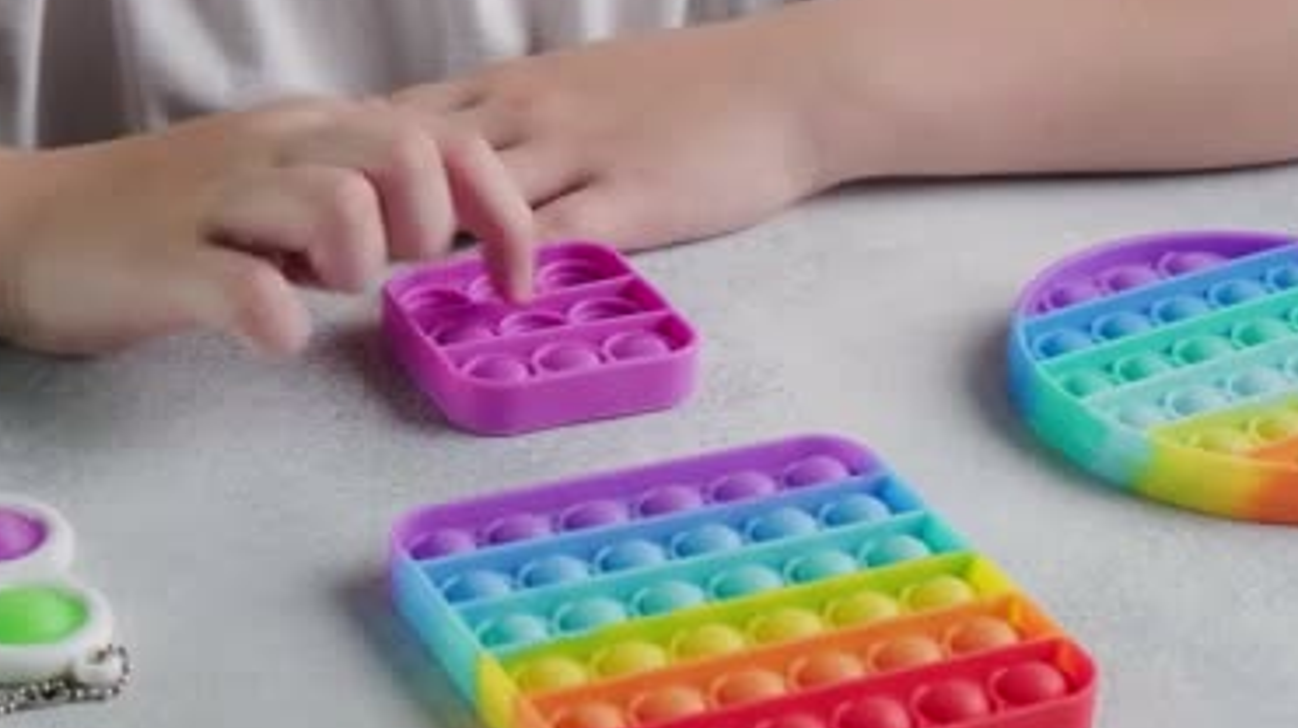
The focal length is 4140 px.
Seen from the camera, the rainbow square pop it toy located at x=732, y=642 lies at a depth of 33.7 inches.
